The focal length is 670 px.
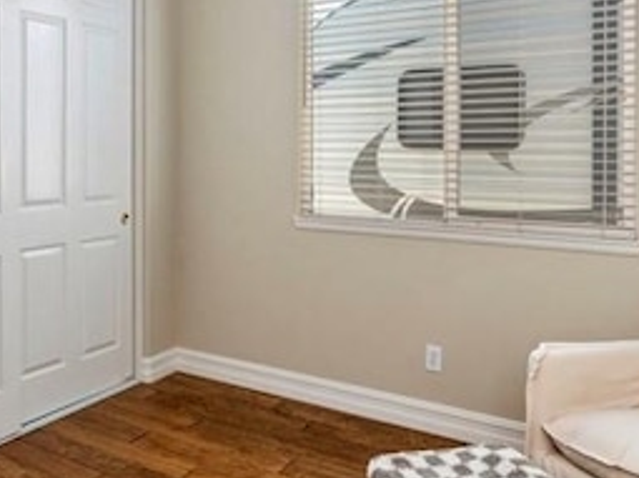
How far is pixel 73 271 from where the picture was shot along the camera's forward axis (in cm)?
323

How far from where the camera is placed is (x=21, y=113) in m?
2.79

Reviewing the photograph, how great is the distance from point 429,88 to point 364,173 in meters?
0.51

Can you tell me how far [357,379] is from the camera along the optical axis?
11.4 feet

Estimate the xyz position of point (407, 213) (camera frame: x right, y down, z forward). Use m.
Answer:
(0.37, -0.14, 3.29)

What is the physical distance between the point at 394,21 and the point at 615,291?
1.45 meters

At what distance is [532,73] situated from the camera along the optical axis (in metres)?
2.95

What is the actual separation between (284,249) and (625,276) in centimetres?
149

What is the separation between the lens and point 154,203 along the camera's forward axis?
3.66m

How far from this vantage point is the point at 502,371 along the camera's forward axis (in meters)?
3.20

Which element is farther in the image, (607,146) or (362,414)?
(362,414)

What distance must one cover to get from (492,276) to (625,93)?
2.98 feet

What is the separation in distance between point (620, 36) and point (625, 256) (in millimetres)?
861

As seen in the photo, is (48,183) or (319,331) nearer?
(48,183)

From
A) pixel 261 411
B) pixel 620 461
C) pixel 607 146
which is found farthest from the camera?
pixel 261 411

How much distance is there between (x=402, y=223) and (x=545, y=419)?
1.12 m

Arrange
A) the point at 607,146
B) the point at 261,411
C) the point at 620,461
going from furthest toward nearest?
1. the point at 261,411
2. the point at 607,146
3. the point at 620,461

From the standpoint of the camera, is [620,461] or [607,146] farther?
[607,146]

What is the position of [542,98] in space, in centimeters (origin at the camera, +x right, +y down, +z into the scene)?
(89, -60, 296)

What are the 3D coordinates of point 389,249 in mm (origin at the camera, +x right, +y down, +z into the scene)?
(295, 25, 3335)

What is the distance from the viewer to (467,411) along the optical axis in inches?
129

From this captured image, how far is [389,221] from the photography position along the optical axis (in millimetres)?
3317

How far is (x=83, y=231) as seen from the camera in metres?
3.27
